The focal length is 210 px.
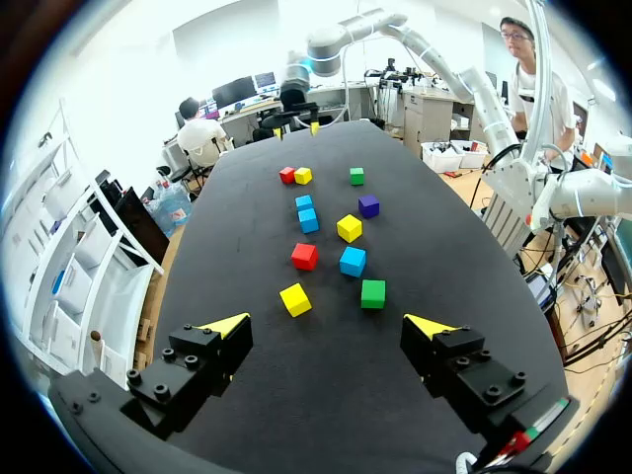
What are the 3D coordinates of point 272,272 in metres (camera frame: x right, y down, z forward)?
(-0.090, 0.051, 0.337)

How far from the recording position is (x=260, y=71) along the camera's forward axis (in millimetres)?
2098

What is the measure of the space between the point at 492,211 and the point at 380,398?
0.713 metres

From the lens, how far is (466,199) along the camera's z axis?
1.499 meters

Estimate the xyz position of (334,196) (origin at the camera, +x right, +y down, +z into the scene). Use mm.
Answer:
(19, -102, 456)

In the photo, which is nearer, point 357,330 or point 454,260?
point 357,330

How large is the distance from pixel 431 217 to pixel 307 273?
0.259m

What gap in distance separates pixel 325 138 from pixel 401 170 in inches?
13.88

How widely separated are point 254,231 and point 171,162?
2.977 m

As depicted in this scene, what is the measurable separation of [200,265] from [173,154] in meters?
2.966

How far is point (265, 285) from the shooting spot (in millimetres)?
320

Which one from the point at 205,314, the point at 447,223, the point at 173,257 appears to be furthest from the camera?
the point at 173,257

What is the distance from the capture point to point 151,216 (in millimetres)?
1406

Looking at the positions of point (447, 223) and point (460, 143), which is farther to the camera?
point (460, 143)

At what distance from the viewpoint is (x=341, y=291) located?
298 millimetres

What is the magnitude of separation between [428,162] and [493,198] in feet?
4.872

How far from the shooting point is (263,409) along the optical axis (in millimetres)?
190

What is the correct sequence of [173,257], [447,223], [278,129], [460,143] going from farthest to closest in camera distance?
[460,143] → [173,257] → [278,129] → [447,223]

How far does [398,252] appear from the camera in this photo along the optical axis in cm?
33.0

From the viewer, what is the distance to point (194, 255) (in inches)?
15.46

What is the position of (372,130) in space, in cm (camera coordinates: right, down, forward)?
(18.4, -43.3, 71.7)

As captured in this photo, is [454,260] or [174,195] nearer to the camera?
[454,260]

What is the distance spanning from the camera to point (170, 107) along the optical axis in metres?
2.068
